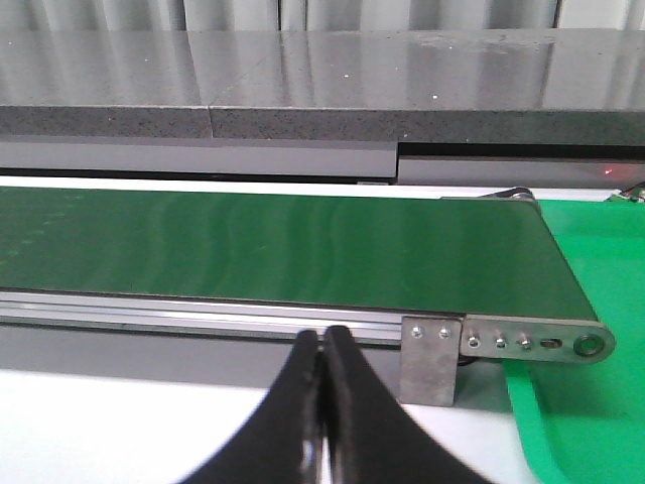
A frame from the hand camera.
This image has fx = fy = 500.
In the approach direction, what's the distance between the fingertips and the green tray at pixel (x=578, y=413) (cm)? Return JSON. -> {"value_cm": 14.8}
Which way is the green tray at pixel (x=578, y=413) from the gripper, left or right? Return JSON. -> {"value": "right"}
